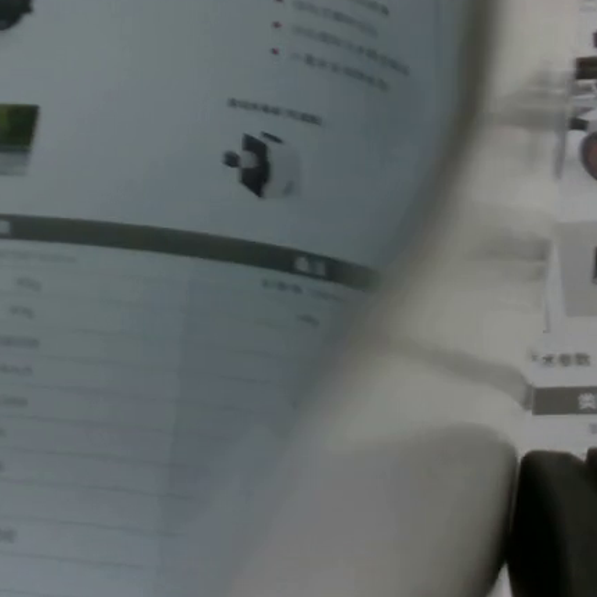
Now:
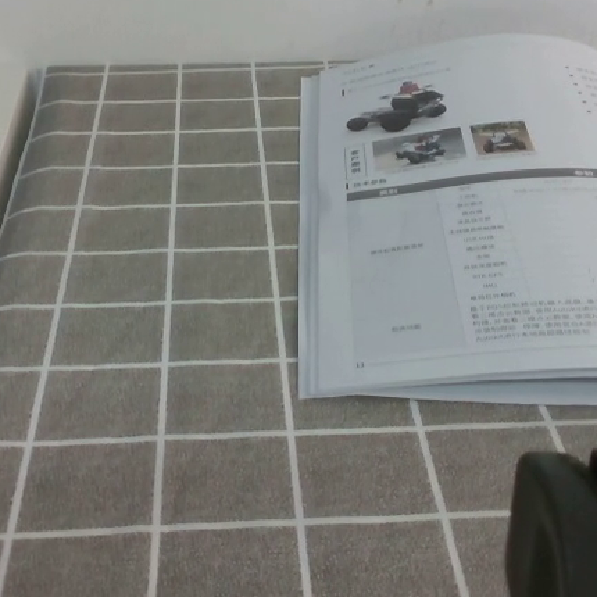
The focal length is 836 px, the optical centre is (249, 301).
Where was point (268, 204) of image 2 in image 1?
out of view
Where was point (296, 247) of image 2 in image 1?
out of view
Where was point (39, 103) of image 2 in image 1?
out of view
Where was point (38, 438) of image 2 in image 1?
out of view
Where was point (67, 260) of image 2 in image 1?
out of view
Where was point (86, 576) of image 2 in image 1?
out of view
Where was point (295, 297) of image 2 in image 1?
out of view
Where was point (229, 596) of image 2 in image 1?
out of view
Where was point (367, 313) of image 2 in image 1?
out of view
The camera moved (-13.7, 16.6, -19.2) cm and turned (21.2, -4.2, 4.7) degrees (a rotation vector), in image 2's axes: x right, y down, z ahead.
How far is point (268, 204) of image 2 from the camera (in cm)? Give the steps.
In image 1: out of view, so can't triangulate
Estimated depth ~ 44.5 cm
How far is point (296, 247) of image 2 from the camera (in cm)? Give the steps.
In image 1: out of view, so can't triangulate
Estimated depth ~ 41.3 cm
